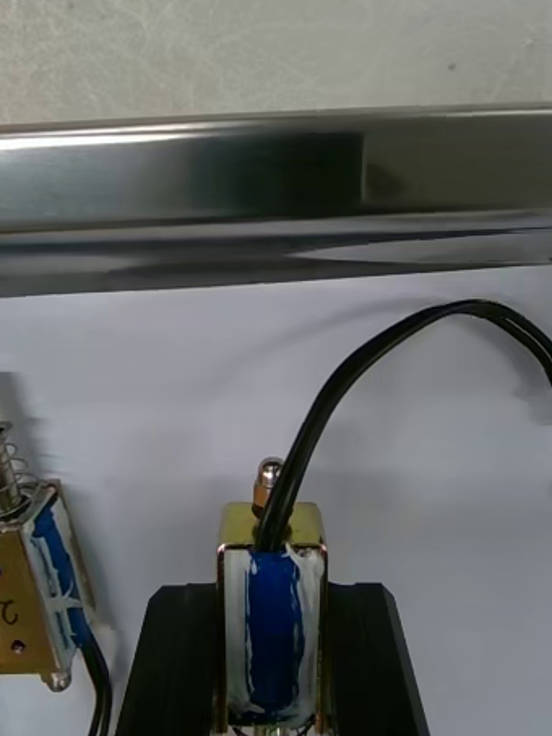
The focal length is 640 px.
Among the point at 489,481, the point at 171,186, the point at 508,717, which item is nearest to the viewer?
the point at 171,186

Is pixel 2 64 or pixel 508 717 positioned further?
pixel 508 717

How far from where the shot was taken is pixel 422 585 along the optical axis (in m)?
0.13

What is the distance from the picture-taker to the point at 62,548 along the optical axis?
4.59 inches

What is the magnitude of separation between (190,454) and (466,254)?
0.194 feet

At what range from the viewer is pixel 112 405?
0.11m

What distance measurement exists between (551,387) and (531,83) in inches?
2.03

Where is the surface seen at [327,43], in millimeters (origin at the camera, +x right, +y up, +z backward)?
(8, 50, -93)

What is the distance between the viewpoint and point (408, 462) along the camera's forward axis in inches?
4.65

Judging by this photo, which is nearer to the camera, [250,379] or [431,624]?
[250,379]

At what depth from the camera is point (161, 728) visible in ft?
0.26

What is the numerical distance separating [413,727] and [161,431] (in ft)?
0.20

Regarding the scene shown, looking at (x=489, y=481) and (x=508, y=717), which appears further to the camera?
(x=508, y=717)

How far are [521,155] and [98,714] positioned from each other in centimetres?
12.9

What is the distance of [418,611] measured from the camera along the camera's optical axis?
13.1 cm

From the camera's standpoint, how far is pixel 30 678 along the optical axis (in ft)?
0.45

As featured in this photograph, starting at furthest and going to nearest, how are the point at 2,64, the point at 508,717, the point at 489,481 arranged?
the point at 508,717
the point at 489,481
the point at 2,64

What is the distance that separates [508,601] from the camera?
130mm

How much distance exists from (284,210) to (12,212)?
31mm

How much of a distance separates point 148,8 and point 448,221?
5.6 cm

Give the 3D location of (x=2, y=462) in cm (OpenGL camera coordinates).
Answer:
(-4.6, -1.6, -11.0)

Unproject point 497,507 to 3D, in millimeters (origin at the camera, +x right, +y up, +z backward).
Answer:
(41, -26, -122)

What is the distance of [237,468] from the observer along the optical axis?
0.12 meters
